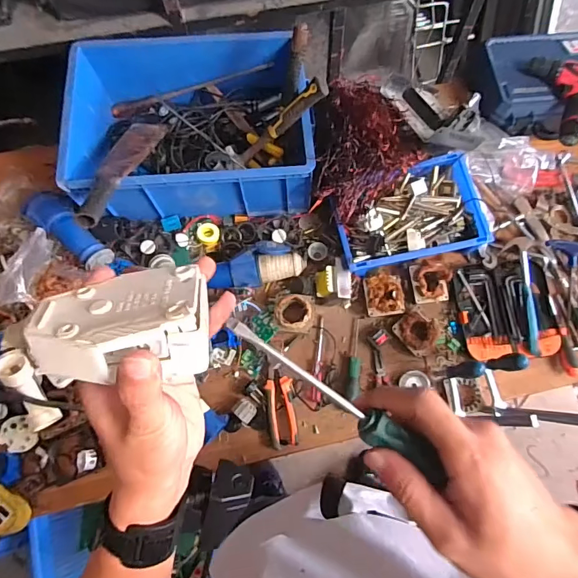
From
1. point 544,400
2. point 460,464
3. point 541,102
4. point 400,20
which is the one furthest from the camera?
point 544,400

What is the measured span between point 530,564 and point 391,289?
0.690 meters

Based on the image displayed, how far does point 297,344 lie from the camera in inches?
34.77

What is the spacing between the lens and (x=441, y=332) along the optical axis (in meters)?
0.885

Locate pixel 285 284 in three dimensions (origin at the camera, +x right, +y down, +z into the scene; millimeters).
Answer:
(-2, -11, 929)

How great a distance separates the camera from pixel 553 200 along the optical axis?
96.4cm

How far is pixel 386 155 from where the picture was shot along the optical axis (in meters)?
0.821

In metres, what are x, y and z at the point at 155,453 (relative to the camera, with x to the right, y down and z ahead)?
(-0.076, 0.096, 0.253)

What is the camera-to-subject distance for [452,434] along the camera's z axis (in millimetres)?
211

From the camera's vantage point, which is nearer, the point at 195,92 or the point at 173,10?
the point at 173,10

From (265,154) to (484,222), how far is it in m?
0.510

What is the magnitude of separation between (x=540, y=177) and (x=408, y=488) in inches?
41.30

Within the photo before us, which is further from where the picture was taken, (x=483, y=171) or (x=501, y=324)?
(x=483, y=171)

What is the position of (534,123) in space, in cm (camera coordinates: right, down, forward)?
(60.1, -40.4, 96.5)

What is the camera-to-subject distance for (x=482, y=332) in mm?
874

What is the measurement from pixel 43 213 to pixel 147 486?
0.794 meters

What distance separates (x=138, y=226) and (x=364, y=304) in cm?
51.0

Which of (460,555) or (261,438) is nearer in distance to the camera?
(460,555)

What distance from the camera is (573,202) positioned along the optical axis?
958 mm

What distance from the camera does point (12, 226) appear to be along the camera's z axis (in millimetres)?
959

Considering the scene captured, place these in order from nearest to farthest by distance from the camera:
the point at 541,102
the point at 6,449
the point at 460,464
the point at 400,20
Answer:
the point at 460,464 < the point at 6,449 < the point at 541,102 < the point at 400,20

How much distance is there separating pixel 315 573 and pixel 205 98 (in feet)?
3.366

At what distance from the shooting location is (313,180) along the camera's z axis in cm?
82.7
